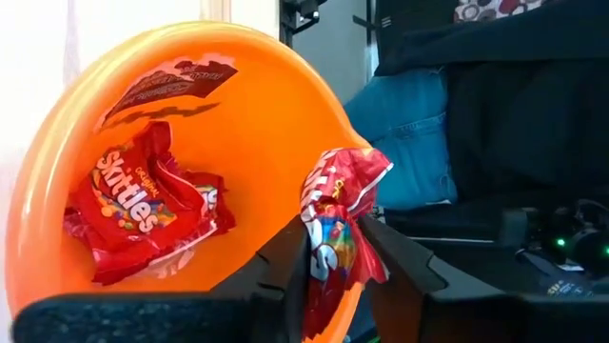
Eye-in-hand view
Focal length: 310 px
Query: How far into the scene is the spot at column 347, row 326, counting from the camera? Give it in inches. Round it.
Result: 7 in
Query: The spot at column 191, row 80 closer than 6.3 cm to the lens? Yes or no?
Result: no
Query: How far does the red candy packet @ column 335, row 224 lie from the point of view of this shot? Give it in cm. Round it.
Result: 9 cm
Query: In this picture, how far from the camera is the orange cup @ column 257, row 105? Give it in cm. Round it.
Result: 18 cm
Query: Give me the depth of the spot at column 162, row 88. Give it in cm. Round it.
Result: 13 cm
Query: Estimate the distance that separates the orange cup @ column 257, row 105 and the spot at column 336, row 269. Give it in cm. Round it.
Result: 12 cm
